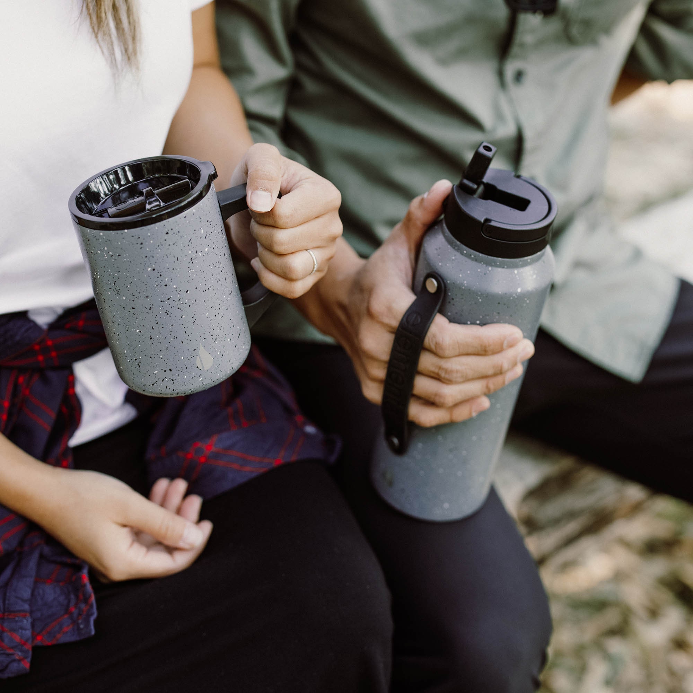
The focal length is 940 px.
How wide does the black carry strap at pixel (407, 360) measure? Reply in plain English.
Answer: Best guess: 1.9 cm.
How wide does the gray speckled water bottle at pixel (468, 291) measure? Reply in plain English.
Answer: Best guess: 8.7 cm.
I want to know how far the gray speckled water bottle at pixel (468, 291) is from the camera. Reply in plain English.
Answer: Roughly 62.0 cm.
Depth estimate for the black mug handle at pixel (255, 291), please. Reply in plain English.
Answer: About 62.7 cm from the camera.
